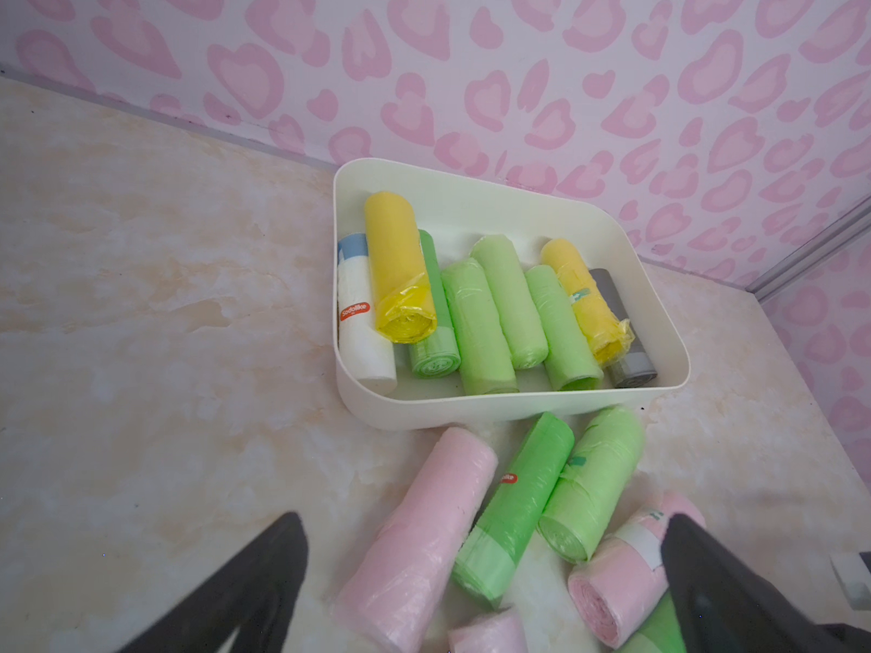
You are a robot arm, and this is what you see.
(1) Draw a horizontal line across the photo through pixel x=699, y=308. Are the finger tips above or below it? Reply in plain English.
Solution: In the photo, the finger tips are below pixel x=699, y=308.
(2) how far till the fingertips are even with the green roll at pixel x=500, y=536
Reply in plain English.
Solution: Roughly 10.9 cm.
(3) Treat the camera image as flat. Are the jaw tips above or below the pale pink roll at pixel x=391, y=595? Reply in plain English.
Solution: The jaw tips appear above the pale pink roll at pixel x=391, y=595 in the camera image.
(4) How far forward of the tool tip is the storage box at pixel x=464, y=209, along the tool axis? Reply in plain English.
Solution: 39.2 cm along the approach axis.
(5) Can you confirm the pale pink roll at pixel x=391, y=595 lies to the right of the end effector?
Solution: No
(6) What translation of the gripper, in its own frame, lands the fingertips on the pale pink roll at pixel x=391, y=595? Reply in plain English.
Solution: Move 5.5 cm left, 14.5 cm down and 6.4 cm forward.
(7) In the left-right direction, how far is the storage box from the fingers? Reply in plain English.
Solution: Maybe 2.3 cm left.
